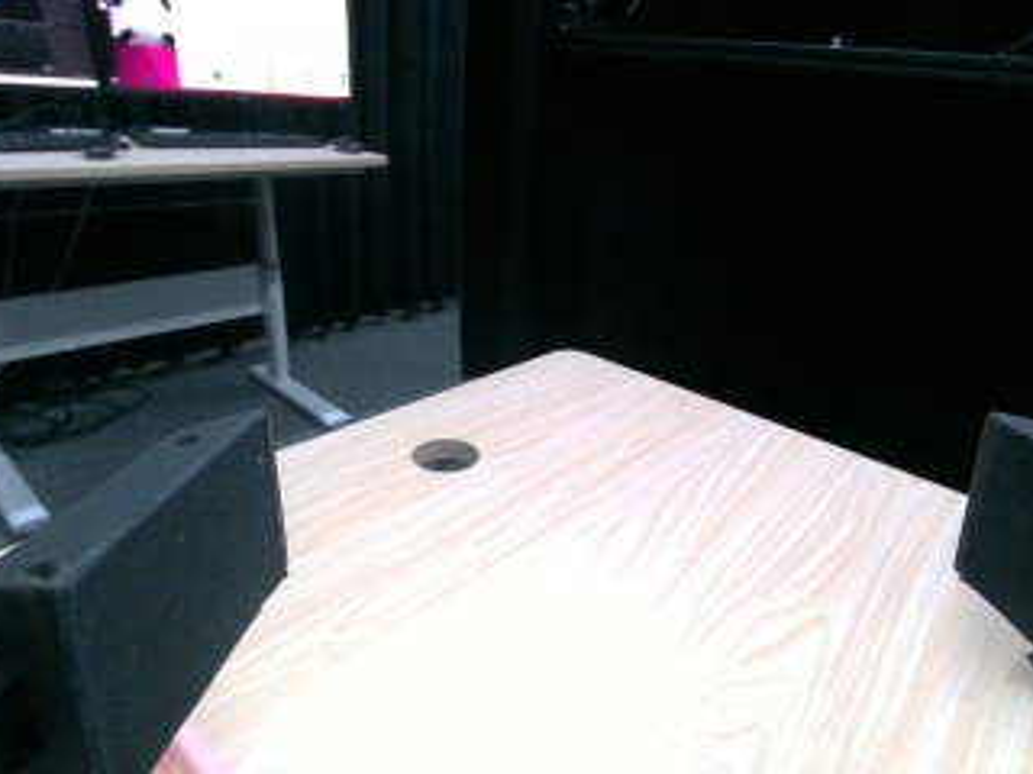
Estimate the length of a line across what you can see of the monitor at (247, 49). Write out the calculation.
Actual size ≈ 60.2 cm
Edge pixels: (101, 49), (347, 49)
Size in pixels = 347 - 101 = 246 px
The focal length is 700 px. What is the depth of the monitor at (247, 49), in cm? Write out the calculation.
Depth = focal length * actual size / size in pixels = 700 * 60.2 / 246 = 171.3 cm
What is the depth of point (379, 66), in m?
2.412
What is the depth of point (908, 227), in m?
1.236
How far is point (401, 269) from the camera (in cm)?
280.0
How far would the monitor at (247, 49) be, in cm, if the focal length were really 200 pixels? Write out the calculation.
Depth = focal length * actual size / size in pixels = 200 * 60.2 / 246 = 48.9 cm
